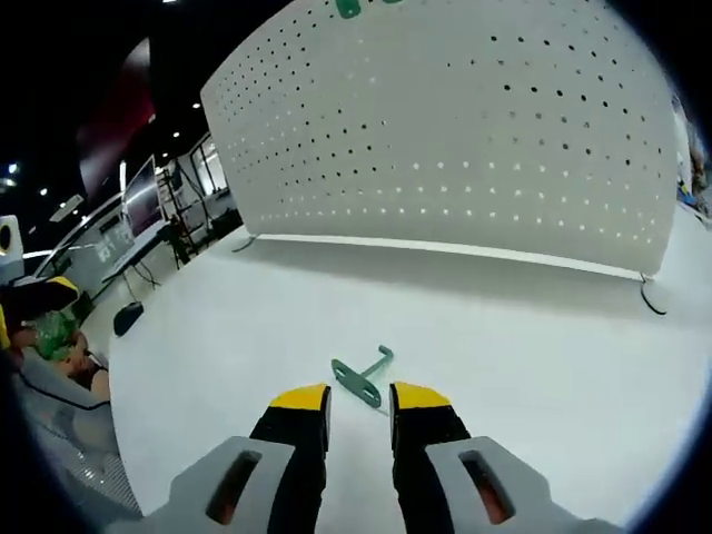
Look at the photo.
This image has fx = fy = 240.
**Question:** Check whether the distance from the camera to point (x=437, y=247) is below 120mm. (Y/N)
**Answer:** N

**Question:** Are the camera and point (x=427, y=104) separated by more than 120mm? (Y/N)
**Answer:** Y

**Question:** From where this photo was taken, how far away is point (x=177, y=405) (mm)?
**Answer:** roughly 147mm

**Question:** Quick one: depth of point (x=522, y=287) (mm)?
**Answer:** roughly 181mm

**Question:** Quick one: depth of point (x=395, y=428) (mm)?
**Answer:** roughly 72mm

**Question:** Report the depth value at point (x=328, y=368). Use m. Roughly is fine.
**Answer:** roughly 0.17m

